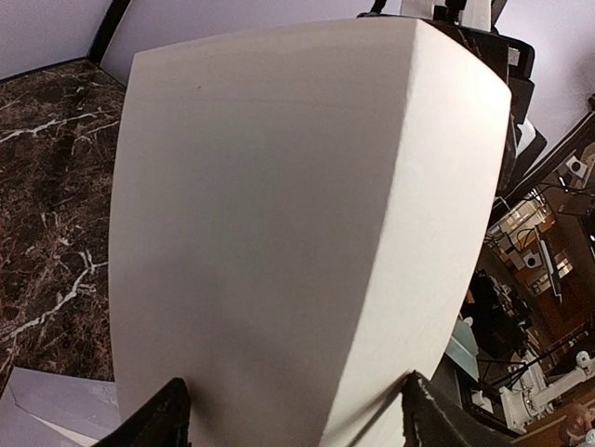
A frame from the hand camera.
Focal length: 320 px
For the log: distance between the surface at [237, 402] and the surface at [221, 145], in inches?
2.9

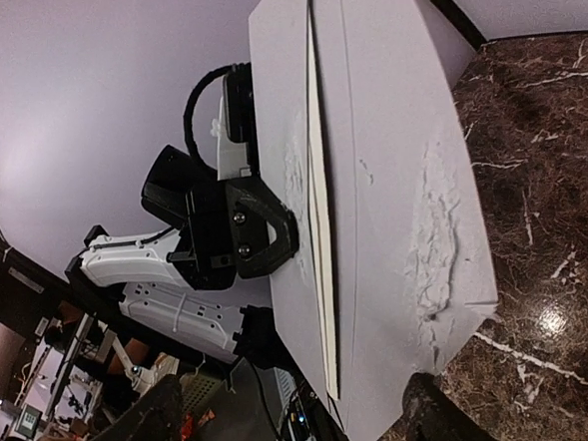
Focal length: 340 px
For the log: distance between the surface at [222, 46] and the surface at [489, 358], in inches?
25.3

